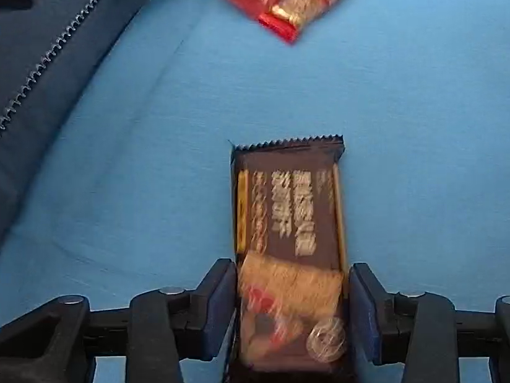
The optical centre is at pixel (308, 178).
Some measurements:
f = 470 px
Using the camera axes x right, y up, z backward, what are the x, y, z coordinates of the black cracker packet in millimeters? [-2, -7, -149]
